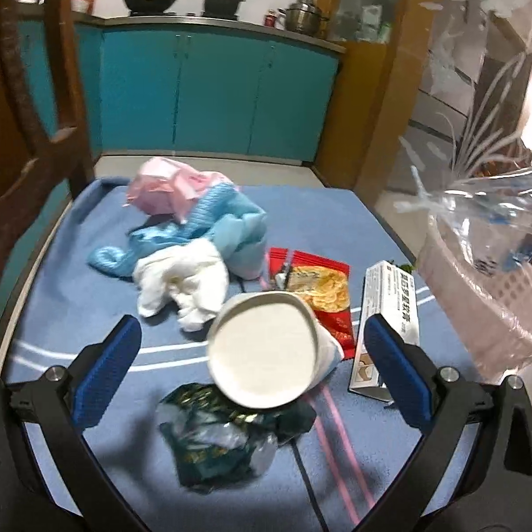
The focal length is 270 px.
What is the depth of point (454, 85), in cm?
59.6
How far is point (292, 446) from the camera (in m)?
0.131
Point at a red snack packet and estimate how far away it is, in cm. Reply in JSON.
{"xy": [315, 283], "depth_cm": 19.4}
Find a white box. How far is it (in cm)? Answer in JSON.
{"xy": [389, 306], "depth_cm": 20.3}
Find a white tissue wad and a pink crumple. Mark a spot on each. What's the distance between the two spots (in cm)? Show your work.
White tissue wad: at (182, 283), depth ≈ 18.2 cm
Pink crumple: at (164, 186), depth ≈ 20.1 cm
Difference in the image plane ≈ 7.4 cm
Depth difference = 20.1 - 18.2 = 1.9 cm
Distance = sqrt(difference in the image plane^2 + depth difference^2) = sqrt(7.4^2 + 1.9^2) = 7.6 cm
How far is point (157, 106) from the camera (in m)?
1.244
